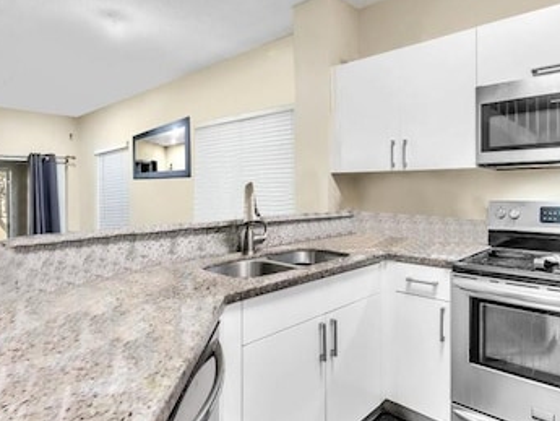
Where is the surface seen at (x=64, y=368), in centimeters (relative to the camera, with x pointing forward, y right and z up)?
(83, -41, -30)

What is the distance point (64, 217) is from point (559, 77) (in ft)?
21.6

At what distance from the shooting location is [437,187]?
245 centimetres

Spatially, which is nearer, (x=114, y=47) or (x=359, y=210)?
(x=359, y=210)

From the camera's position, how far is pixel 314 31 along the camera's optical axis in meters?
2.68

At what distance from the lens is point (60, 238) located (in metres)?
1.53

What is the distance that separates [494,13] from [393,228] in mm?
1426

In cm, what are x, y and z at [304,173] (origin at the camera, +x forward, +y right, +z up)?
(284, 19, 27)

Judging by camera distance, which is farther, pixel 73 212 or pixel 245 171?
pixel 73 212

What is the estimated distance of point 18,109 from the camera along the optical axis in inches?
229

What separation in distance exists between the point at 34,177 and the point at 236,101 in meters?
3.72

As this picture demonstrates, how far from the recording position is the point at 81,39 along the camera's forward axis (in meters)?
3.39

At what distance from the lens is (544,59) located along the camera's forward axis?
170cm

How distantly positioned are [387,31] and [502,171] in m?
1.28

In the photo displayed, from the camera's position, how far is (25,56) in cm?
379

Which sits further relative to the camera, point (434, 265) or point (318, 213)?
point (318, 213)

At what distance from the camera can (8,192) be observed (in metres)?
5.91

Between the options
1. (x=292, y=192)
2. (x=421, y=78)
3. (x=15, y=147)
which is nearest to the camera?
(x=421, y=78)

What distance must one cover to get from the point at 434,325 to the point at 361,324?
0.34 metres

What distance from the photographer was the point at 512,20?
179cm

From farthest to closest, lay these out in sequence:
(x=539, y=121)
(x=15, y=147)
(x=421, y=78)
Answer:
(x=15, y=147), (x=421, y=78), (x=539, y=121)

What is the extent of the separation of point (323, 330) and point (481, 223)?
3.84ft

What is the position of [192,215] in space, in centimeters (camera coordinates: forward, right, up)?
(432, -89, -4)
